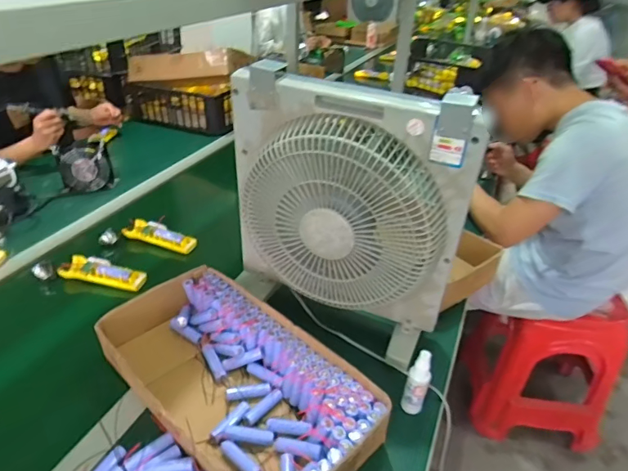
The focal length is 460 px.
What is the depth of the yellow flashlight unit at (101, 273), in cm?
90.0
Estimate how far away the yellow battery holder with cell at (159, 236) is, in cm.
101.3
